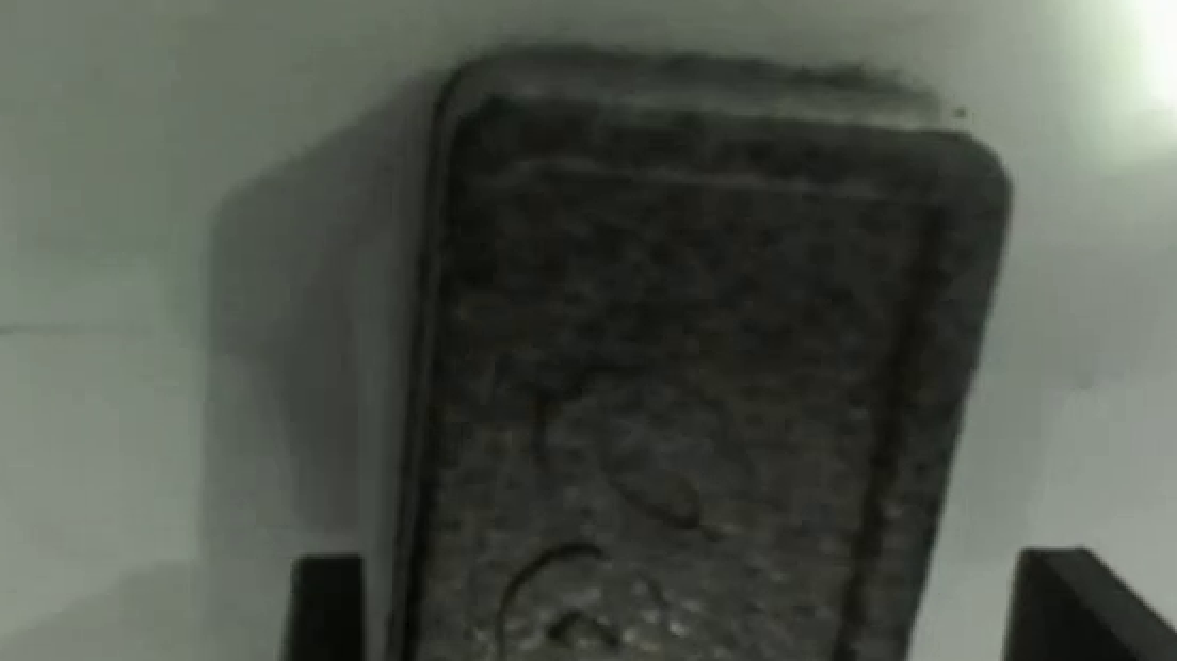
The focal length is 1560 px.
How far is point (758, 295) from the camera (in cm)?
15.3
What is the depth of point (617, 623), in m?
0.164
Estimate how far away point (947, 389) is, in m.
0.156
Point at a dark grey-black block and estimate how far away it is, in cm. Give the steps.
Location: (715, 224)
Endpoints: (405, 477), (930, 542)
Apparent span = sqrt((930 - 405)^2 + (542 - 477)^2) = 529 px
Actual span: about 5.4 cm
Distance from the camera = focal length * actual span / apparent span = 1560 * 5.4 / 529 = 15.9 cm
